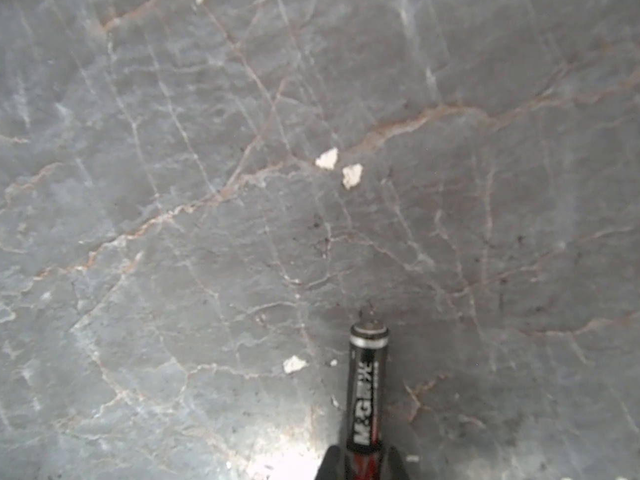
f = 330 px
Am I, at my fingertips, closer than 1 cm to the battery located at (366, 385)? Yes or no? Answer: No
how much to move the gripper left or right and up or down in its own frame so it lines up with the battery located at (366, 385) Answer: Right: 0.2 cm, then up: 2.1 cm
